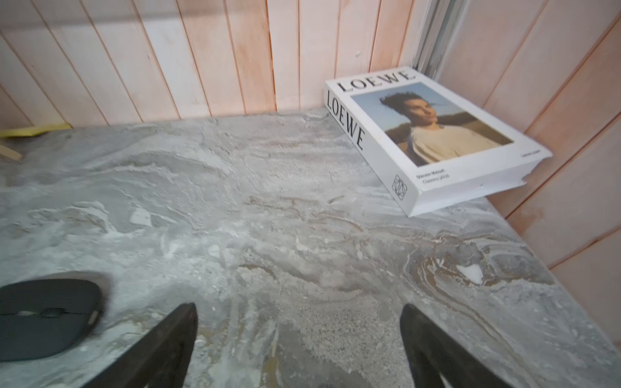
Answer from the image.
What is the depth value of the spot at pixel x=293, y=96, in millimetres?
Roughly 404 millimetres from the viewpoint.
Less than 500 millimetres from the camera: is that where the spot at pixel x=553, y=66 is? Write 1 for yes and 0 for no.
1
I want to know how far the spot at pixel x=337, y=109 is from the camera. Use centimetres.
The camera is 35.4 centimetres from the spot at pixel x=337, y=109.
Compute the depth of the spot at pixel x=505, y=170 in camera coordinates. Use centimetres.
Somewhere near 22.8 centimetres.
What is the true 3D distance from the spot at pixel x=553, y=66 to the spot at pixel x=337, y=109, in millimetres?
Roughly 244 millimetres in a straight line.
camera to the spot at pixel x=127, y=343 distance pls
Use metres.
About 0.175 metres.
